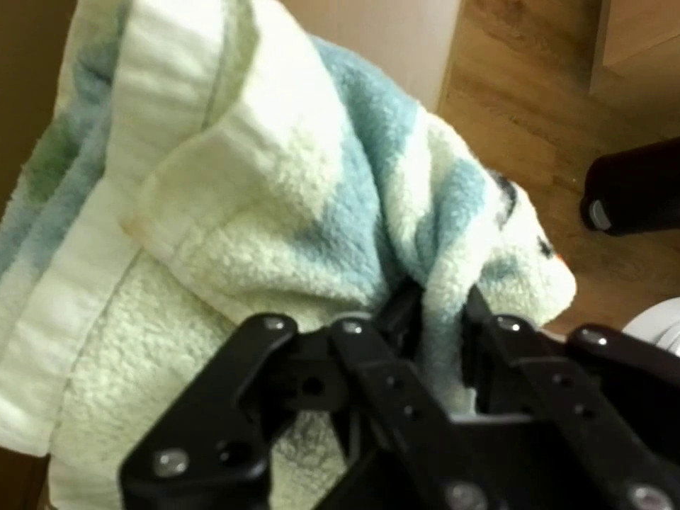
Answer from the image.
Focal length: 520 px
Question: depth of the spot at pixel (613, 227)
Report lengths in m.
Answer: The camera is 1.222 m from the spot at pixel (613, 227).

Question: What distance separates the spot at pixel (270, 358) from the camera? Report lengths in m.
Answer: The depth is 0.114 m.

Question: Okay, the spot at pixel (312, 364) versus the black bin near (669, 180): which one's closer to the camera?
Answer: Going with the spot at pixel (312, 364).

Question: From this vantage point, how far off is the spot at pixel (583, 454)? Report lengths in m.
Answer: That's 0.082 m.

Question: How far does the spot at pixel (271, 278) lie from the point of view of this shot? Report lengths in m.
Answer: 0.141 m, roughly.

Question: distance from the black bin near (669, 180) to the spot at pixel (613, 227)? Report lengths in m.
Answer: About 0.182 m.

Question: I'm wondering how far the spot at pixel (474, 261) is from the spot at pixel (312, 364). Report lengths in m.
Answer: About 0.055 m apart.

